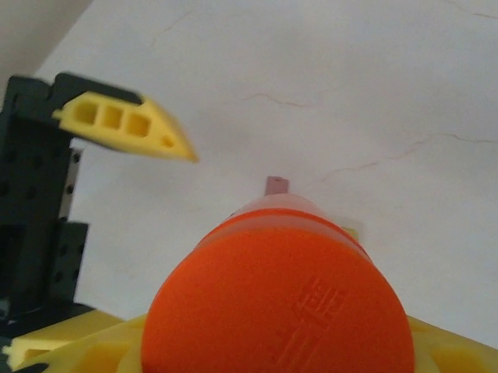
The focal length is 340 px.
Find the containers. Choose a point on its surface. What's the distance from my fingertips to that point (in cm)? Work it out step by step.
Where the fingertips would meet: pixel (279, 327), depth ~ 9.4 cm
Containers: pixel (276, 310), depth ~ 6.0 cm
Forward = object depth - fingertip depth = 6.0 - 9.4 = -3.4 cm
Right of the fingertips ~ -0.1 cm
Down from the fingertips ~ -1.5 cm
Distance = sqrt(forward**2 + right**2 + down**2) = sqrt((-3.4)**2 + (-0.1)**2 + (-1.5)**2) = 3.7 cm
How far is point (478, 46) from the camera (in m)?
0.414
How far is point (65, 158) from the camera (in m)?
0.189
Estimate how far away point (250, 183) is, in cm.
44.1
